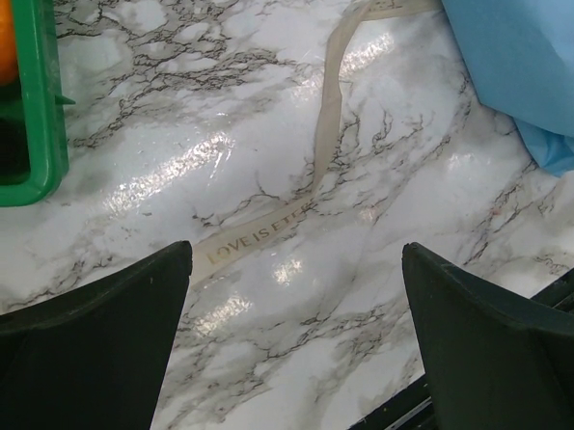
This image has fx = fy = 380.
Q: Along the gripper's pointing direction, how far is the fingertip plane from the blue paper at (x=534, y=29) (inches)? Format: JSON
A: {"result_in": 6.3}
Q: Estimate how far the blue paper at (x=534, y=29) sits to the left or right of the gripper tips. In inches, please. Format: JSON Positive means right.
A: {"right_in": 6.0}
